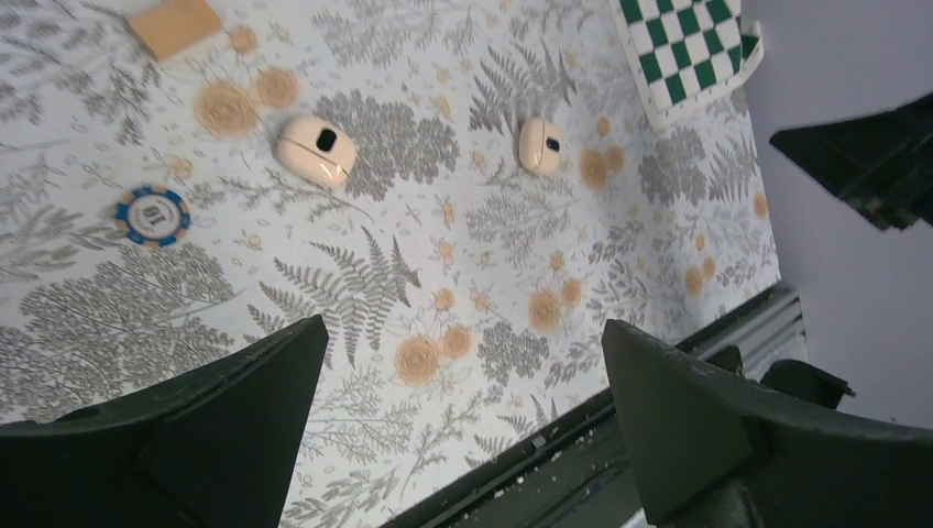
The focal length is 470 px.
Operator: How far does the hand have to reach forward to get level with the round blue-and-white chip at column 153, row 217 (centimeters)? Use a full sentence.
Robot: Along where the gripper points, the separation between its tips and the round blue-and-white chip at column 153, row 217 is 13.9 cm.
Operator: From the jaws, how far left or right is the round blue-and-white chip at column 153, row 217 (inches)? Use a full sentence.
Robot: The off-center distance of the round blue-and-white chip at column 153, row 217 from the gripper centerline is 8.0 in left.
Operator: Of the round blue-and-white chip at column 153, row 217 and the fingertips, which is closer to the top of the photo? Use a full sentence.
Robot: The round blue-and-white chip at column 153, row 217 is nearer the top of the photo than the fingertips.
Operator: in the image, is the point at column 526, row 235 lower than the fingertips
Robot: No.
